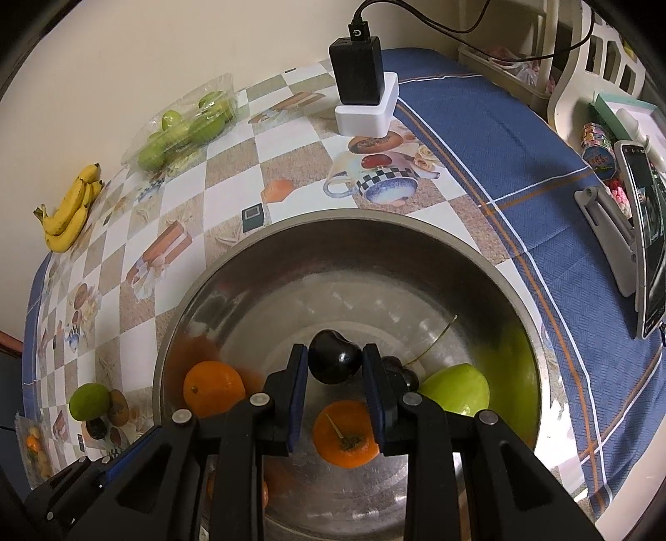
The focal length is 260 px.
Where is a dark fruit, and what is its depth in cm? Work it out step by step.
Location: (334, 357)
Edge pixels: (310, 344), (354, 374)
Size in the image = sqrt((354 - 310)**2 + (374 - 344)**2) = 53 px
Real size ~ 2.6 cm
Distance = focal length * real size / size in the image = 260 * 2.6 / 53 = 12.8 cm
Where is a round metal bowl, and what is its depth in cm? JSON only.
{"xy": [385, 279], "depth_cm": 15.9}
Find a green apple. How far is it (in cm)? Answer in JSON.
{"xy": [458, 388], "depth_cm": 10.1}
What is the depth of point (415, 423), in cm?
7.0
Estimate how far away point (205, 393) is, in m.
0.12
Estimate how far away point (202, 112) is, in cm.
22.9
